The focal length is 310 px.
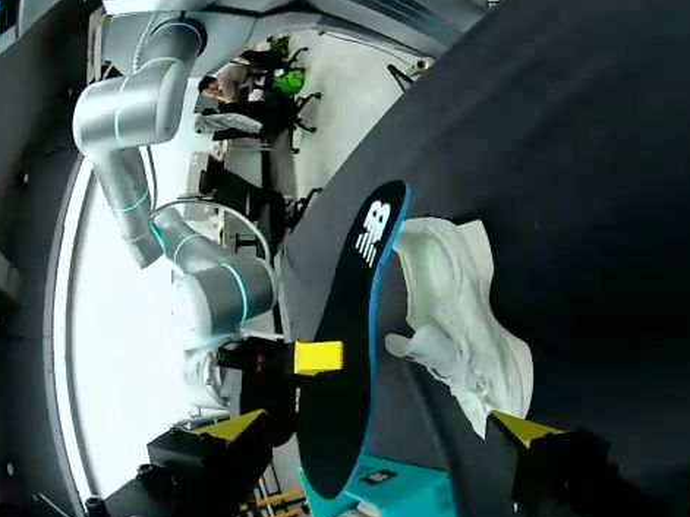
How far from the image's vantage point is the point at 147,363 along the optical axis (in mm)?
2440

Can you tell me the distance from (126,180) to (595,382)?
0.762m

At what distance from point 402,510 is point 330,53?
11.106ft

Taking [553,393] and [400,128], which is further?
[400,128]

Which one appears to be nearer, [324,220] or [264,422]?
[264,422]

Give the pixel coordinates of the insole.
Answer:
(355,337)

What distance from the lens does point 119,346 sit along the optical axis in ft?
7.759

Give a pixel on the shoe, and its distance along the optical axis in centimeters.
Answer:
(463, 327), 29.1 centimeters

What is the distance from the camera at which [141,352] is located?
8.061 feet

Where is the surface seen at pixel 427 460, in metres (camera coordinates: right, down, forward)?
(0.134, 0.343, 0.433)

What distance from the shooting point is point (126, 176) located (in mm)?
458

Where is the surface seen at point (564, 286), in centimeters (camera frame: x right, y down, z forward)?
(23.3, 2.3, 27.0)

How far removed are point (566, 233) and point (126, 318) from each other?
11.017 ft

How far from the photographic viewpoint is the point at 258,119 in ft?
8.438

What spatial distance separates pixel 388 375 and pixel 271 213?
1975 mm

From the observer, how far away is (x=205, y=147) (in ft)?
11.732

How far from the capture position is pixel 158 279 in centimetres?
281.0

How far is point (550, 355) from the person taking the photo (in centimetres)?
27.7

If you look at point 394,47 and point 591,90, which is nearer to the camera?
point 591,90
